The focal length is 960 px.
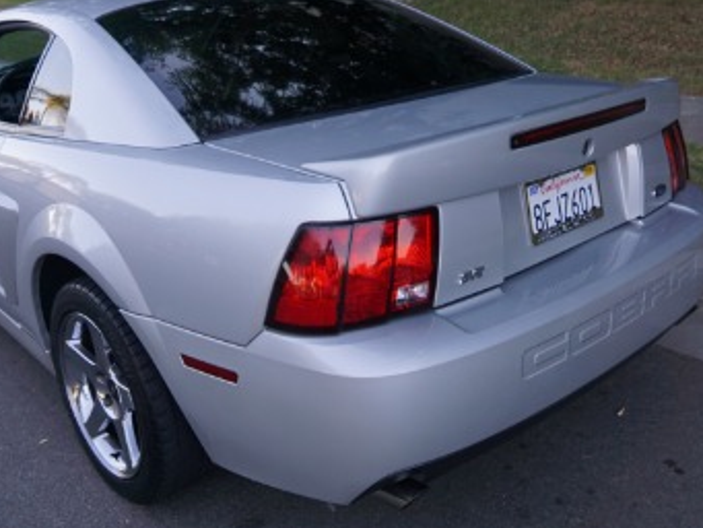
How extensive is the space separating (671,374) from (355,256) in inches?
77.0

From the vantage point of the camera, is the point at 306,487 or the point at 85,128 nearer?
the point at 306,487

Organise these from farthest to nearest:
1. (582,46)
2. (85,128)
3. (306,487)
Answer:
(582,46)
(85,128)
(306,487)

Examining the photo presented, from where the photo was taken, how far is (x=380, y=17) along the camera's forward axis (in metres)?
3.69

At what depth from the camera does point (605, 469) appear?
3196 mm

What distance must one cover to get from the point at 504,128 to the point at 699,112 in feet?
16.9

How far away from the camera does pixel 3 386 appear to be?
13.2 feet

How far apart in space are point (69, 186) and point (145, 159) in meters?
0.38

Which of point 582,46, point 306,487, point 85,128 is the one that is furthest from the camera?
point 582,46

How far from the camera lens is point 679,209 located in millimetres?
3245

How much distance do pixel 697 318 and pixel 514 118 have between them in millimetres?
2031

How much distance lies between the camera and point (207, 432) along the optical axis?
2.71 meters

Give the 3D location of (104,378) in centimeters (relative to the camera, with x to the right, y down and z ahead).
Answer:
(-81, 37, 314)

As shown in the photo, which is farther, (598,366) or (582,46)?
(582,46)

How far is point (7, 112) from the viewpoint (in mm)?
3772

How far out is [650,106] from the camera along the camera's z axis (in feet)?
10.1

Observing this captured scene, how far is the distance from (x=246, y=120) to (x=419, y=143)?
0.70 meters

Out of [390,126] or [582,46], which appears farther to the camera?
[582,46]

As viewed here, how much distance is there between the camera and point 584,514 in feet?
9.74

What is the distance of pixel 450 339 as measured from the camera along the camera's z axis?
2.39 meters

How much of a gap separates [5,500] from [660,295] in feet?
7.30

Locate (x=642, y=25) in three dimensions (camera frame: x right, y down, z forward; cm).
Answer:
(285, -234, 944)

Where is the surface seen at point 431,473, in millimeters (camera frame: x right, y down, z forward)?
(204, 530, 2457)
